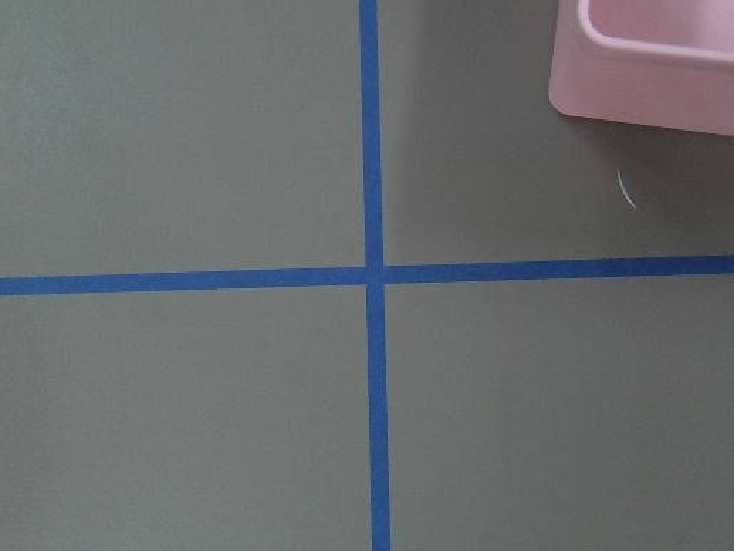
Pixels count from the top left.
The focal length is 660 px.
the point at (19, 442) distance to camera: 359 mm
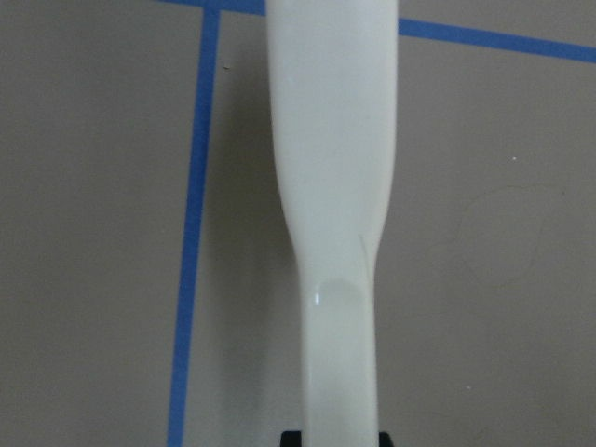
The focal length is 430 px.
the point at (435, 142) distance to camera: 283 mm
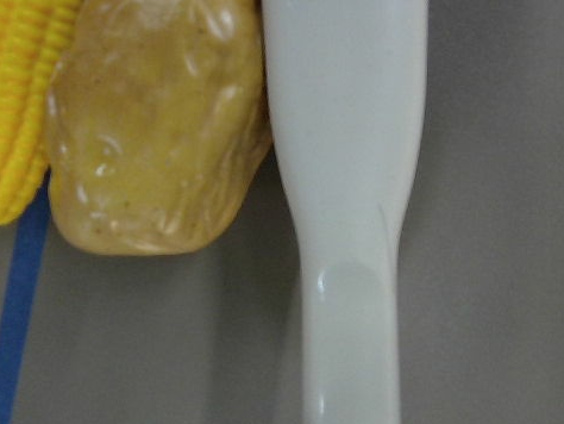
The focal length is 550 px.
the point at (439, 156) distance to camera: 182 mm
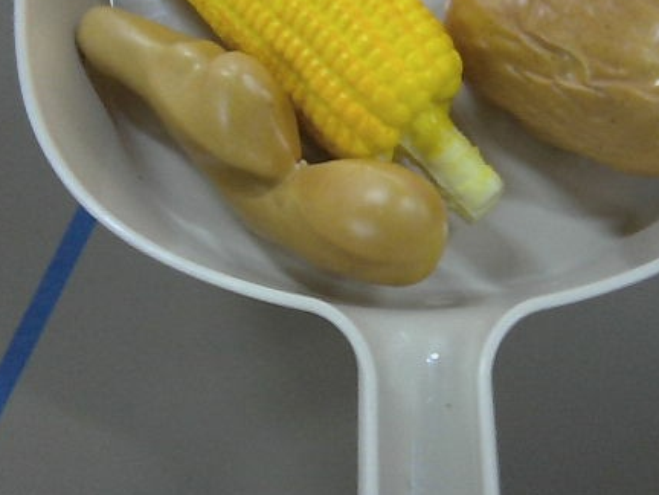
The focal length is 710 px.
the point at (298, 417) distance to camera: 289 mm
